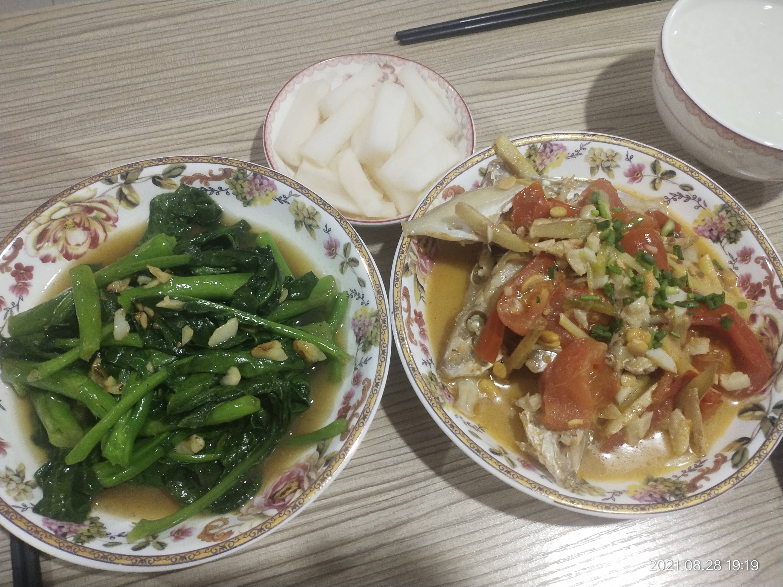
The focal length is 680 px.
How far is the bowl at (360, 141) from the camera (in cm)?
37.2
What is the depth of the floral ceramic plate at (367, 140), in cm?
37.2
